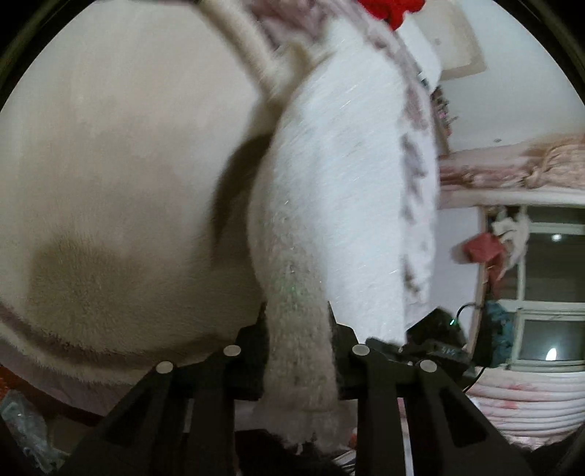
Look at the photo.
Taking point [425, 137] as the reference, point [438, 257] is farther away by 0.81 meters.
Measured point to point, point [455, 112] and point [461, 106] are 0.10 meters apart.
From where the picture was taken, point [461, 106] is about 1.23 meters away.
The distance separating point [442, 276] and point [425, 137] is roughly 1.13 meters.
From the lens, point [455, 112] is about 1.32 meters away.
